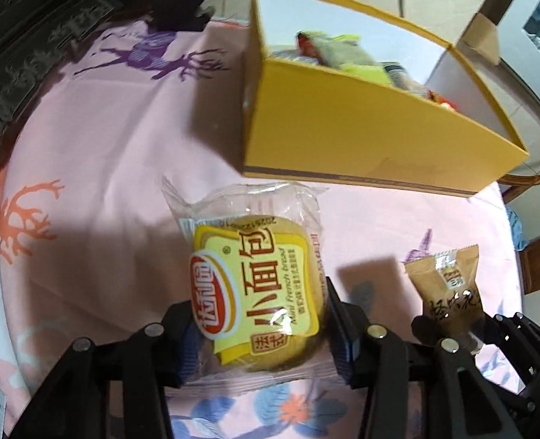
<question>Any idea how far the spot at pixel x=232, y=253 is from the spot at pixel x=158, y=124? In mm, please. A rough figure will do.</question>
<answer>About 209 mm</answer>
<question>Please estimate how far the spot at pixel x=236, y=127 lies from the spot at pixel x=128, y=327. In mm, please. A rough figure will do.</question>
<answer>About 208 mm</answer>
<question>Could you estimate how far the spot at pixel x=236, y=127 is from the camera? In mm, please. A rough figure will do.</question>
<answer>About 248 mm</answer>
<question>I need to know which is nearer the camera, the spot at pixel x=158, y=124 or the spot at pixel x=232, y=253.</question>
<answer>The spot at pixel x=232, y=253</answer>
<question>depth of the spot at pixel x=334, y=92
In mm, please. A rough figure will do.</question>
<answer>About 137 mm</answer>
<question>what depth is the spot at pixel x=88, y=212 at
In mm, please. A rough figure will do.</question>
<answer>About 184 mm</answer>
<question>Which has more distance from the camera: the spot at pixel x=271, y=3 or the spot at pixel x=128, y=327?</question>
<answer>The spot at pixel x=271, y=3</answer>
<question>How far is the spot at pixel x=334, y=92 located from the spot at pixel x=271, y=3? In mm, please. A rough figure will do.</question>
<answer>About 232 mm</answer>
